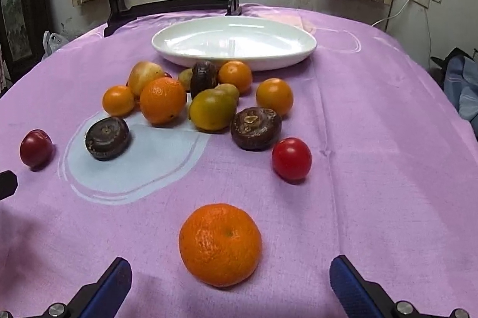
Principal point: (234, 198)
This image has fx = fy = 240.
Prompt: Assuming the axes x right, y up, z backward, what is the location of the lone mandarin in inches relative to the camera?
Response: [-0.2, -1.0, -4.4]

